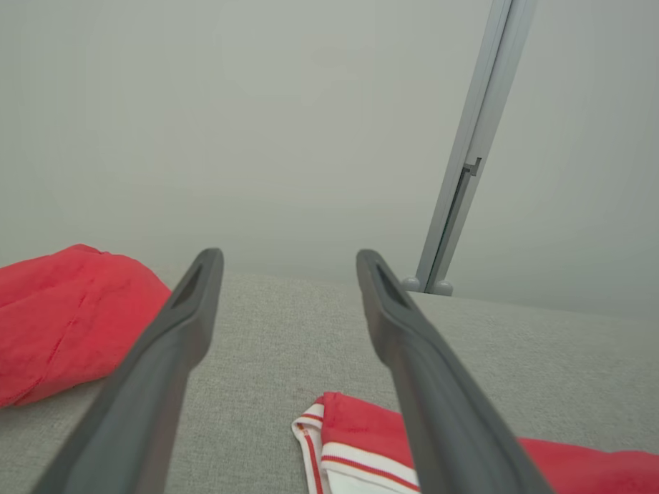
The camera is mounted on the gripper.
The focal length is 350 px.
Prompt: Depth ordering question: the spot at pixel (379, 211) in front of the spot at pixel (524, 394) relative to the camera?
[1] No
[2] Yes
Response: 1

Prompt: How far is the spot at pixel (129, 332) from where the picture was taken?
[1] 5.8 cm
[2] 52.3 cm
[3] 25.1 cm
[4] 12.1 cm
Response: 3

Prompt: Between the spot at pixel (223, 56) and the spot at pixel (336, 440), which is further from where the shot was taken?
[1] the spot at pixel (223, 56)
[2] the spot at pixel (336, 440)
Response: 1

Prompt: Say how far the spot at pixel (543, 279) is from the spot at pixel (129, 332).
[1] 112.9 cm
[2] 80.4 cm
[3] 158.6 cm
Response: 2

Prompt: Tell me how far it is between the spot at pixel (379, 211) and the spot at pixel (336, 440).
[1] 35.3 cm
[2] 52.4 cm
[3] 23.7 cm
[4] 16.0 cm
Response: 2

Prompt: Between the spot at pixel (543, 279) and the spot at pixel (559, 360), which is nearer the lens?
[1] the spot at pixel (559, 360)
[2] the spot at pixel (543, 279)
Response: 1

